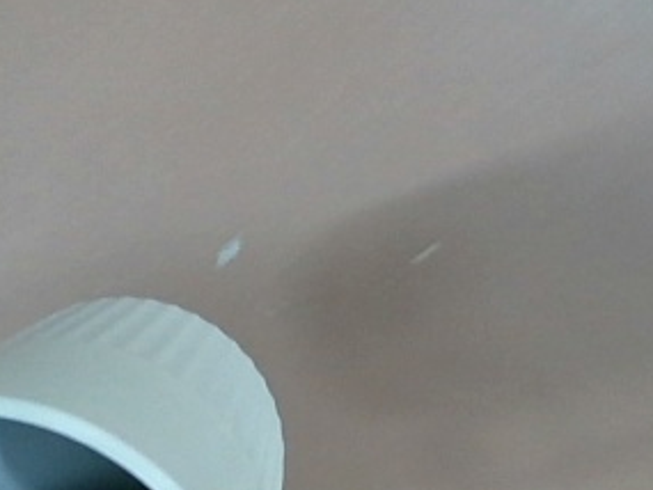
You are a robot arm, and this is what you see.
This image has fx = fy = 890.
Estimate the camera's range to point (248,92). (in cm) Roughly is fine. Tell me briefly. From the lens, point (248,92) is about 31 centimeters away.
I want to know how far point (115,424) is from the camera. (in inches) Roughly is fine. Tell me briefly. Along the camera's viewing axis, point (115,424) is 5 inches out.
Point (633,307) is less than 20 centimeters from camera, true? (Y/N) N
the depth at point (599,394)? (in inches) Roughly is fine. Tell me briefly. Point (599,394) sits 12 inches from the camera.
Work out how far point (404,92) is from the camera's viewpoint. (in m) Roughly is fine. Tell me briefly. Point (404,92) lies at roughly 0.31 meters from the camera.
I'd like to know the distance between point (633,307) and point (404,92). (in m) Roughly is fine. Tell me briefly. From point (633,307) to point (404,92) it is 0.11 meters.
